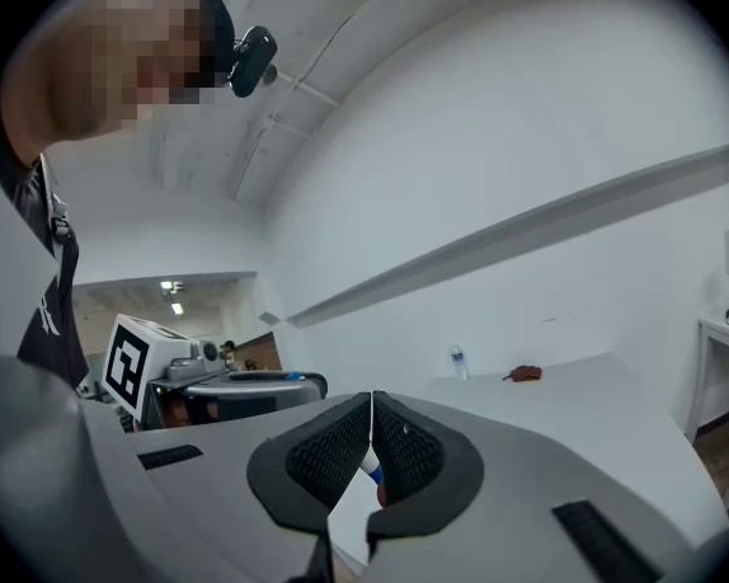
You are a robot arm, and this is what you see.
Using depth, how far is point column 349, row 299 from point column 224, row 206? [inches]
74.1 inches
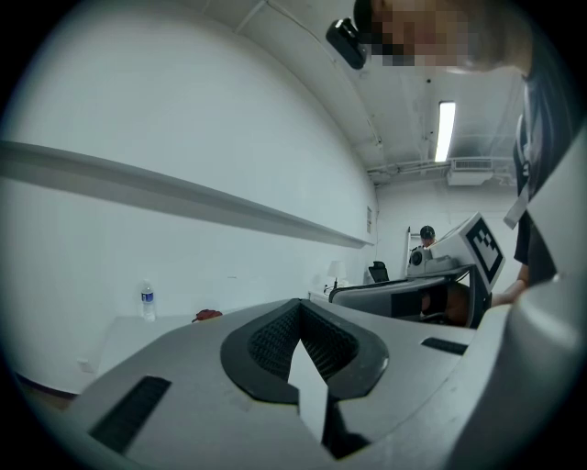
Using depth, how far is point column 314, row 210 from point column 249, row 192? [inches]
23.5 inches
